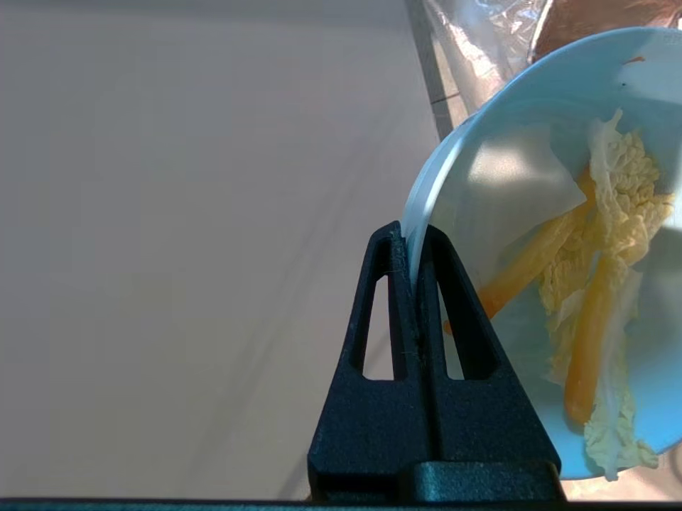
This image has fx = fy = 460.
Which is at less depth: the surface at (314, 369) or the scraps at (599, 304)?
[A] the scraps at (599, 304)
[B] the surface at (314, 369)
Answer:
A
So how much further back is the surface at (493, 250) than the surface at (450, 253), then?
[A] 3.5 cm
[B] 6.9 cm
Answer:
A
How far does the camera sit from the surface at (603, 75)?
[A] 6.0 cm
[B] 12.1 cm
[C] 1.5 cm
[D] 3.0 cm
Answer:
B
Distance of the scraps at (599, 304) relative to the surface at (603, 75)?
[A] 6.9 cm
[B] 13.6 cm
Answer:
A
The surface at (176, 211) or the surface at (520, 310), farther from camera?
[A] the surface at (520, 310)
[B] the surface at (176, 211)
Answer:
B
Tell me the distance from the camera to the surface at (673, 127).
[A] 12.9 cm
[B] 26.2 cm
Answer:
A
Tell me how far it is between the surface at (450, 253) and the surface at (314, 369).
[A] 9.8 cm
[B] 20.1 cm
Answer:
B
